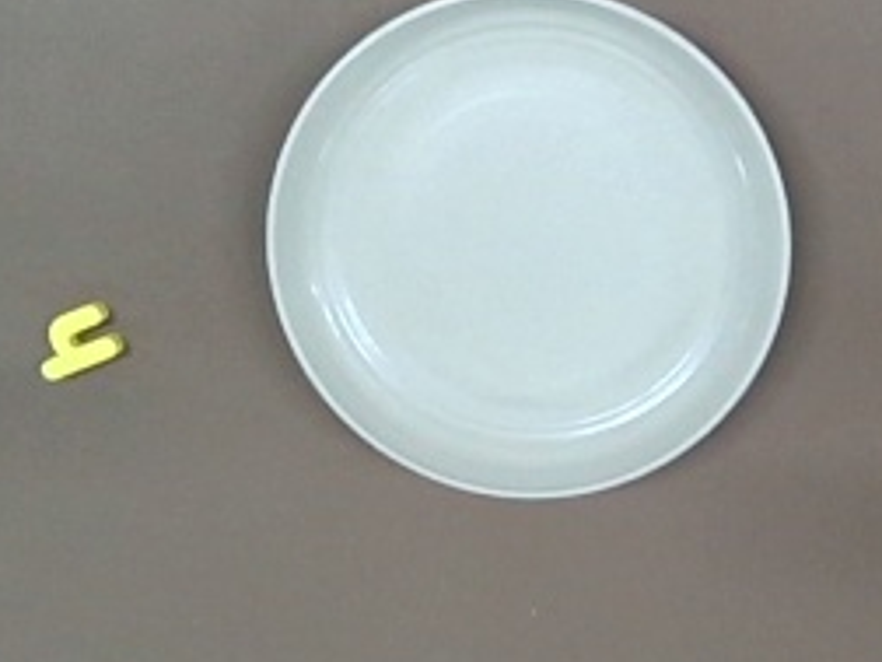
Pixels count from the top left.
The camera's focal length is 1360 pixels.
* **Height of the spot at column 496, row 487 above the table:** 0.018 m
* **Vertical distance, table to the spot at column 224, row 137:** 0.000 m
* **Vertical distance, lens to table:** 0.528 m
